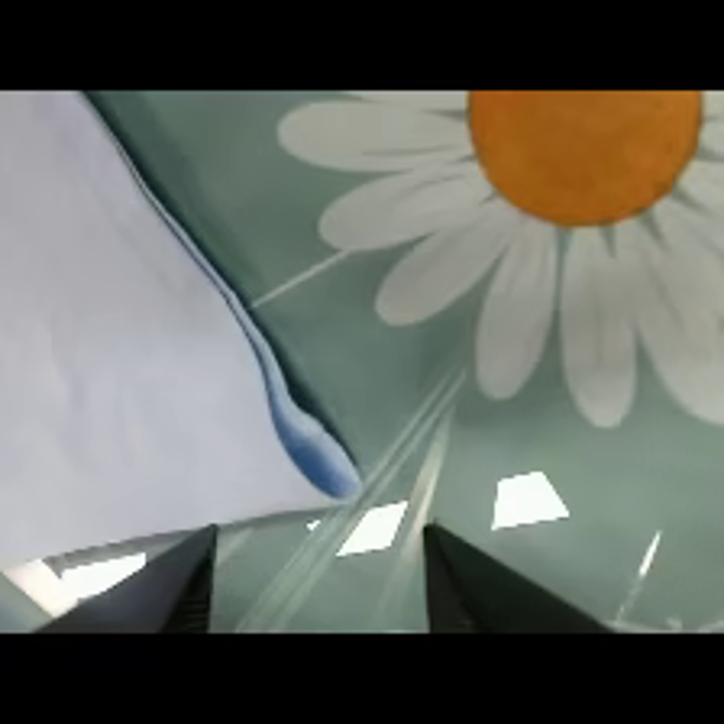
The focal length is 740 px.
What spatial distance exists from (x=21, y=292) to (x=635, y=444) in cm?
17.5

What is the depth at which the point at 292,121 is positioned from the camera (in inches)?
5.85

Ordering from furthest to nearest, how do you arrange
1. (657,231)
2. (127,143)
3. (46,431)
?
(46,431) → (127,143) → (657,231)

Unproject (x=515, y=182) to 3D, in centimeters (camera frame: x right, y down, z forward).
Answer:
(3.6, -3.9, 13.1)

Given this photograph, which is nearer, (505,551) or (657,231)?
(657,231)

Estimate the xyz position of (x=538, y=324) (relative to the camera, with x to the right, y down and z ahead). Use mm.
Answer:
(44, -15, 145)

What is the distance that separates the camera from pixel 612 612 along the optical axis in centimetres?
18.0

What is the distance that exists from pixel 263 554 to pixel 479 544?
0.079 meters

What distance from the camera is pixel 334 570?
22.7 cm

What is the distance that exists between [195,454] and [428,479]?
76 mm

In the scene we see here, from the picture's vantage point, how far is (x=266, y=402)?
0.643 ft

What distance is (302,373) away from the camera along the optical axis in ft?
0.610

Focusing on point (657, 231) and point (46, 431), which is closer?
point (657, 231)

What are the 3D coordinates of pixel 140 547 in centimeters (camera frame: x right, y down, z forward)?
(-6.3, 5.3, 27.0)

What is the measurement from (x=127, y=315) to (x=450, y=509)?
0.335 ft

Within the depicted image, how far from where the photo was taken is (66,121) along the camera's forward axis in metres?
0.178

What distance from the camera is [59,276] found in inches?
8.31

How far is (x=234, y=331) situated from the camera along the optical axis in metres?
0.188

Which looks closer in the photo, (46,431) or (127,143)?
(127,143)

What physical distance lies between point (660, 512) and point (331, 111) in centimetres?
10.6

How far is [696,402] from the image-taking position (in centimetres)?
13.7

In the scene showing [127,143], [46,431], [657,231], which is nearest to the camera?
[657,231]

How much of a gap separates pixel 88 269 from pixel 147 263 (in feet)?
0.075
